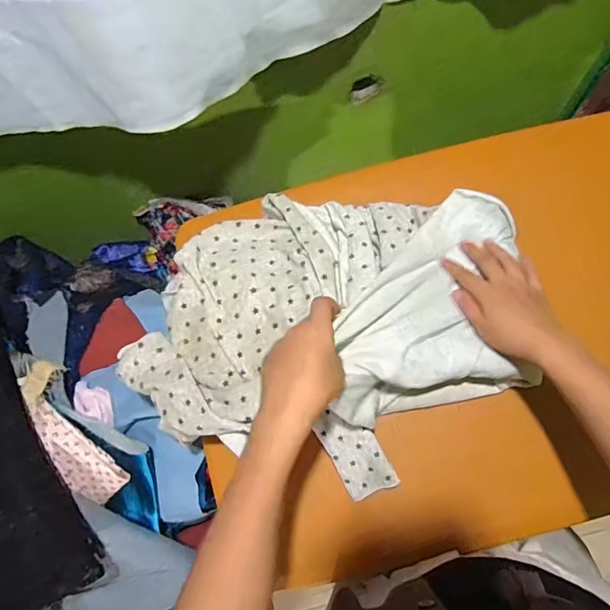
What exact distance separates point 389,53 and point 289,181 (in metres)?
0.35

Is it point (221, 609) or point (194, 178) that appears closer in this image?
point (221, 609)

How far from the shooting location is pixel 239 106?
3.152 feet

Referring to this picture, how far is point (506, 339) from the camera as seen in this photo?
44.8 cm

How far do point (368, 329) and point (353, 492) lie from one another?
0.611 feet

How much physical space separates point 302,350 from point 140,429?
381 millimetres

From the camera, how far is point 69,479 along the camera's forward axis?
0.66 m

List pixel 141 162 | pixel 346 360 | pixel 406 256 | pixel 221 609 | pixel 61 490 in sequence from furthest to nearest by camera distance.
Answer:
pixel 141 162, pixel 61 490, pixel 406 256, pixel 346 360, pixel 221 609

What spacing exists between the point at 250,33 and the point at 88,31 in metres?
0.22

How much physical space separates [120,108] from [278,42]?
26.0 cm

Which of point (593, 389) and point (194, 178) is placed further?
point (194, 178)

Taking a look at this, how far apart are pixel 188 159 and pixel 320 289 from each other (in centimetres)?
73.0

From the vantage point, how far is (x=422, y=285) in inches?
19.66

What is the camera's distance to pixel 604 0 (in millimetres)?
909

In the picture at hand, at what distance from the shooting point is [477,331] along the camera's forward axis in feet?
1.56

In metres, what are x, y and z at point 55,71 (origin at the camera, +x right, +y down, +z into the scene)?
(-0.327, -0.307, 0.673)

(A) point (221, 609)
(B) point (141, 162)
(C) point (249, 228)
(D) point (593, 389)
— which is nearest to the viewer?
(A) point (221, 609)

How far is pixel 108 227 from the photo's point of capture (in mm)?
1305

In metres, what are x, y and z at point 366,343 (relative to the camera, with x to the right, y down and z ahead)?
(0.065, 0.041, 0.472)

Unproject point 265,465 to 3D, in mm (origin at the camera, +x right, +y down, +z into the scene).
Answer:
(-28, 121, 345)

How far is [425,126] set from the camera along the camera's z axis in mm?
1142

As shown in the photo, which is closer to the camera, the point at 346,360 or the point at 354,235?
the point at 346,360

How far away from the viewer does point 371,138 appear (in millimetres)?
1119
